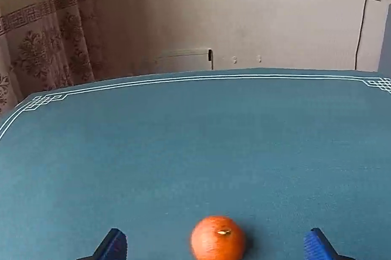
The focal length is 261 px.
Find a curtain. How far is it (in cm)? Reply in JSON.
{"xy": [17, 13], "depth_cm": 43.8}
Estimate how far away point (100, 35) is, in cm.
117.1
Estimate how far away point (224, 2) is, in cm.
114.7
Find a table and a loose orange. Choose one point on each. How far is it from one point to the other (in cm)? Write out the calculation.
Table: at (174, 149), depth ≈ 28.5 cm
Loose orange: at (218, 242), depth ≈ 17.1 cm
Difference in the image plane ≈ 8.3 cm
Depth difference = 28.5 - 17.1 = 11.4 cm
Straight-line distance = √(difference in the image plane² + depth difference²) = √(8.3² + 11.4²) = 14.1 cm
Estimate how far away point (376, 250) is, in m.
0.19
